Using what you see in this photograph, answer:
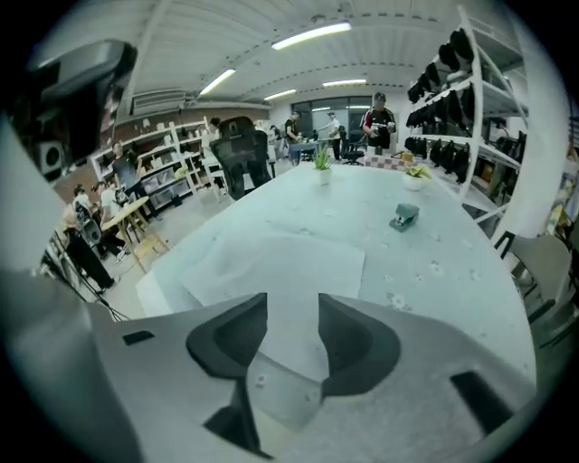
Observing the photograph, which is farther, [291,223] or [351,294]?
[291,223]

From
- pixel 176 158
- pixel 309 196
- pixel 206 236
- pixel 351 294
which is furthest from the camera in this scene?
pixel 176 158

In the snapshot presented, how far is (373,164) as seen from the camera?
157.2 cm

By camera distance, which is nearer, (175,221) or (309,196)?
(309,196)

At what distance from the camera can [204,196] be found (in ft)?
9.62

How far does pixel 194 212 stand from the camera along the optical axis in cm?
229.9

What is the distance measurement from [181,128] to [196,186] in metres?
1.69

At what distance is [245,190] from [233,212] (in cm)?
111.7

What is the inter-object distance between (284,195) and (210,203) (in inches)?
107.93

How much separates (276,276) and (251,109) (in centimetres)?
669.6

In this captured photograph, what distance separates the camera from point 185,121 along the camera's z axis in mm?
2740

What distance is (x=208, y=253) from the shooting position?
20.4 cm

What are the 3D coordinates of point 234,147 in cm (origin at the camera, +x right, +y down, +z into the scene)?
(-51.2, -72.1, 107.4)

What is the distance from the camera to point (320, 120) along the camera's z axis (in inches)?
187.81

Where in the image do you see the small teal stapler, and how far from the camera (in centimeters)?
(403, 214), 18.2 centimeters

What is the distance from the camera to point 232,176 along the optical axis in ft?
4.25

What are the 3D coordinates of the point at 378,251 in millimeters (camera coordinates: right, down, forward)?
(123, 35, 171)

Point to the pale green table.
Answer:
[469, 297]

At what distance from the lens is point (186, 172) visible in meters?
2.84
